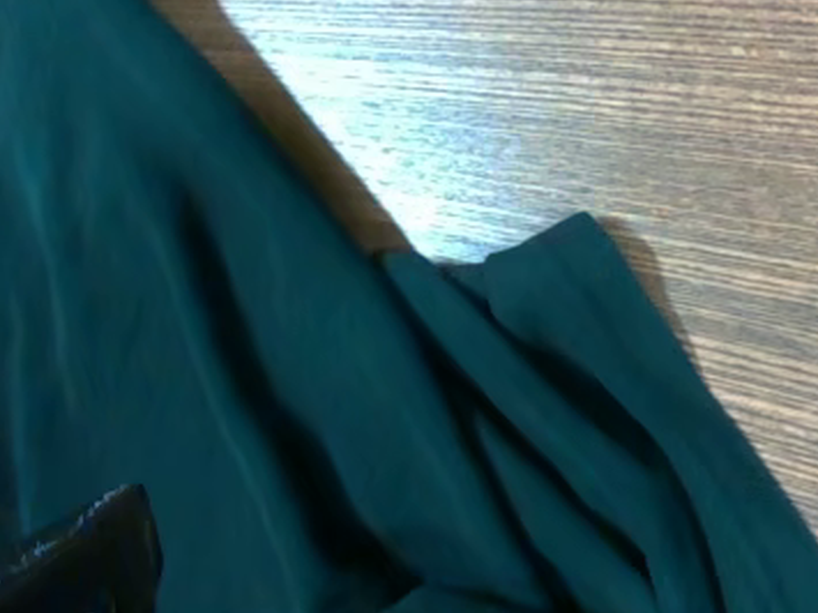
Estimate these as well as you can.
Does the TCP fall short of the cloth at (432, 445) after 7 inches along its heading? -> No
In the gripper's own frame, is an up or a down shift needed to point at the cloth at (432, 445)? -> Down
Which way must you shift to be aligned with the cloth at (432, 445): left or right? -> left
